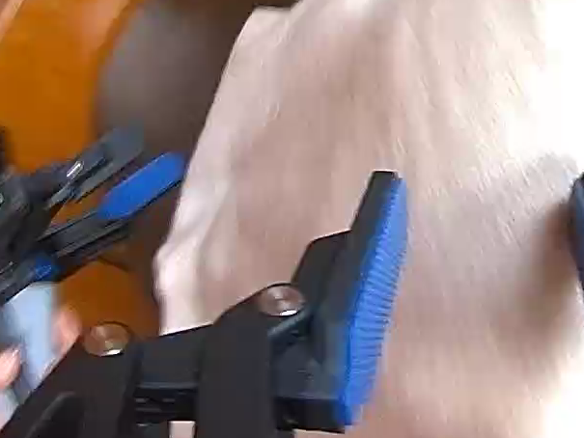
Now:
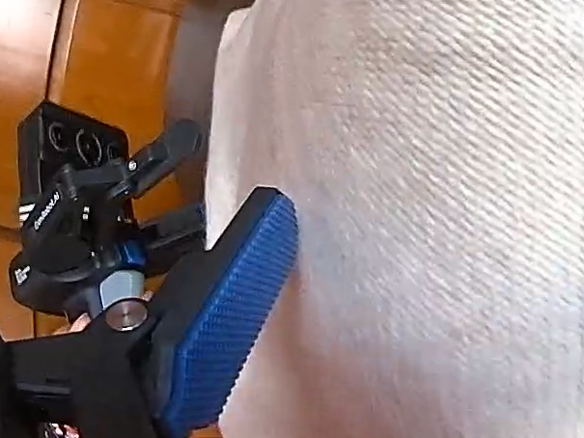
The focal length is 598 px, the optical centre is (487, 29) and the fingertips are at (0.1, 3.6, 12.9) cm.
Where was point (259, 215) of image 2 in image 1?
[388, 198]
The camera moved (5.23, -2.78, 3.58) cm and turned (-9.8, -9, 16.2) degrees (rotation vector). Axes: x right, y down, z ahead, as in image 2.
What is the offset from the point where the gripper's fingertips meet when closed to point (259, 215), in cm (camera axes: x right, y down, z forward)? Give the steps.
Same point in image 1: (388, 198)
Lens distortion: large, but it has little effect on this depth
Corrected for the turn = (388, 198) rotated by (9.8, 9, -16.2) degrees = (518, 99)
Shift in x = 518 - 259 = 259 px
Pixels from centre = 518 - 487 = 31 px
Depth = (focal length × move right - pixels from centre × move ahead) / shift = (598 × 5.23 - 31 × 3.58) / 259 = (3127.54 - 110.98) / 259 = 3016.56 / 259 = 11.6 cm
Right of the camera ≈ -4.9 cm
Down from the camera ≈ 4.0 cm
From the fingertips = (right, down, depth) - fingertips = (-4.9, 4.0, 11.6) - (0.1, 3.6, 12.9) = (-5.0, 0.4, -1.3) cm
Between the fingers? no
